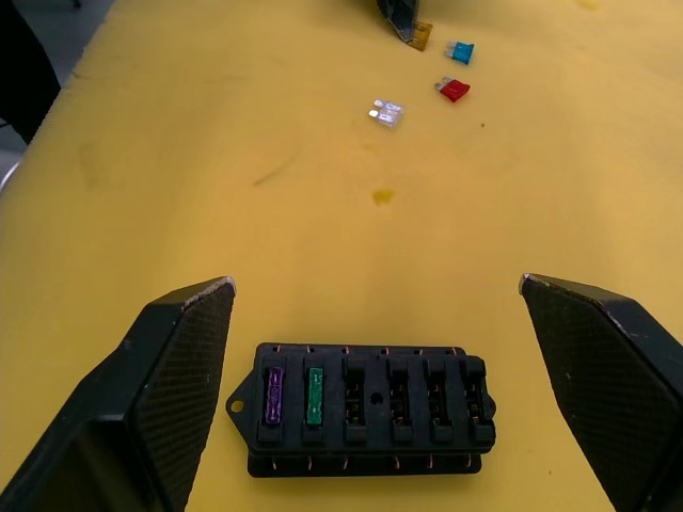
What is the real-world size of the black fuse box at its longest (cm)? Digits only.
10.6
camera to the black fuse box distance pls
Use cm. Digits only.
15.1
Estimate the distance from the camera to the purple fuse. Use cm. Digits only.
15.2
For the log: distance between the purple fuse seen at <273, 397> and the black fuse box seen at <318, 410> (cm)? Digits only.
1.7
